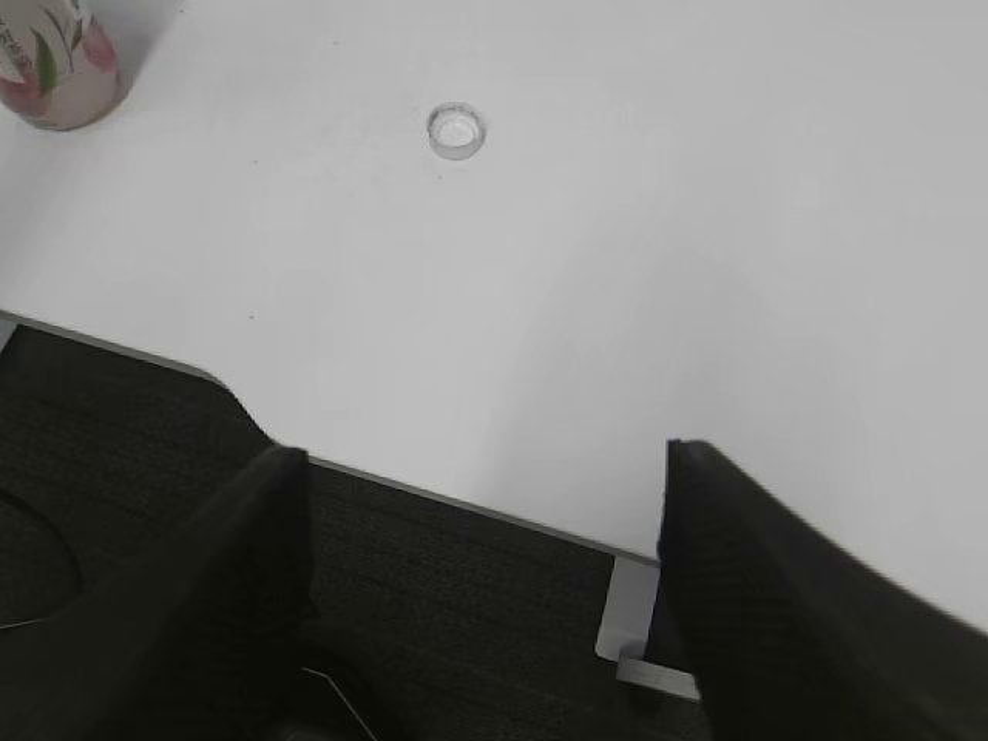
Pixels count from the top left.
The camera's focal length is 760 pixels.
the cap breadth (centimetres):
3
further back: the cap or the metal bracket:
metal bracket
